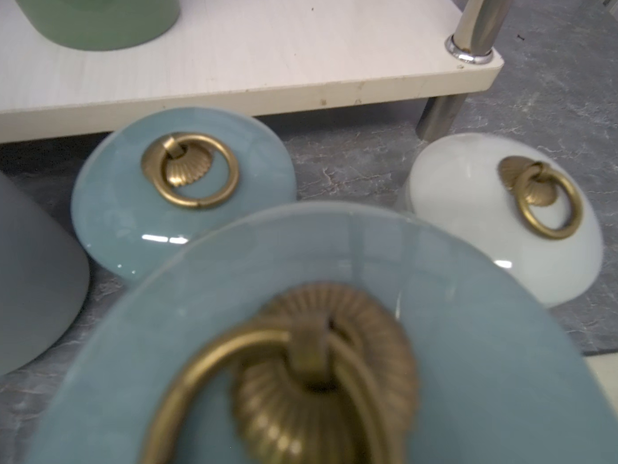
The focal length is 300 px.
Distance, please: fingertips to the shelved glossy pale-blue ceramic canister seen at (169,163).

Around 8.6 centimetres to the shelved glossy pale-blue ceramic canister seen at (169,163).

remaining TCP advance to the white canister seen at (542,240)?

Looks like 2.5 centimetres.

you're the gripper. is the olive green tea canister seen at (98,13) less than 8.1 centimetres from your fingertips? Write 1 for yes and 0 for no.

0

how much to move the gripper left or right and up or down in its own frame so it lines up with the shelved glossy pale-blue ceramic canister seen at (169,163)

The alignment correction needed for the shelved glossy pale-blue ceramic canister seen at (169,163) in the gripper frame is 4.7 centimetres to the left and 6.5 centimetres up.

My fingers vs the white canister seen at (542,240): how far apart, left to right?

I'd say 7.3 centimetres to the right.

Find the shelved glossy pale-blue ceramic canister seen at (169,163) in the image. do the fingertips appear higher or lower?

The fingertips are lower in the image.

